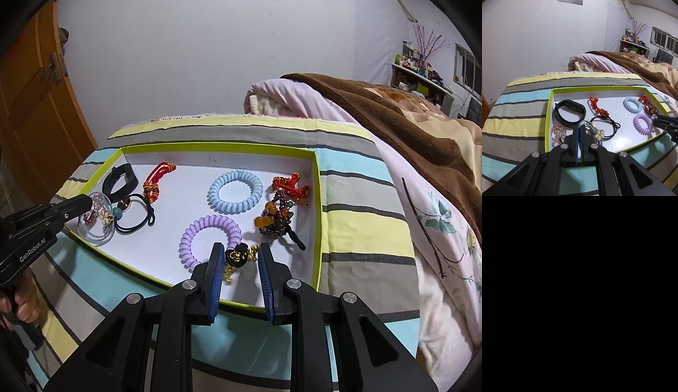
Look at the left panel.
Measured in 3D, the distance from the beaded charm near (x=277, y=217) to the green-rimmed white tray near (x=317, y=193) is 4.1 cm.
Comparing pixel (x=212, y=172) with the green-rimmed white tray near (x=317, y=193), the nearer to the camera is the green-rimmed white tray near (x=317, y=193).
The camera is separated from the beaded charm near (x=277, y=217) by 13.5 cm.
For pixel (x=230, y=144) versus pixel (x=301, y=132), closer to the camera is pixel (x=230, y=144).
